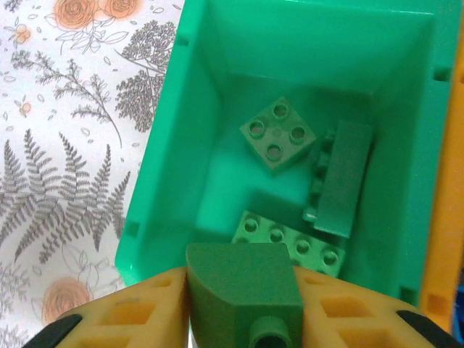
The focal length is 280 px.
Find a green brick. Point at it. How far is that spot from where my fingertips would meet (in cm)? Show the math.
Where the fingertips would meet: pixel (237, 281), depth ≈ 9.3 cm
Green brick: pixel (309, 253), depth ≈ 16.3 cm
Forward = object depth − fingertip depth = 16.3 − 9.3 = 7.0 cm
Right of the fingertips ≈ 4.3 cm
Down from the fingertips ≈ 1.0 cm
Distance = √(forward² + right² + down²) = √(7.0² + 4.3² + 1.0²) = 8.3 cm
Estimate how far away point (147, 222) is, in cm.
12.3
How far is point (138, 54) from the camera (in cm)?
22.2
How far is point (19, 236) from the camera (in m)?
0.215
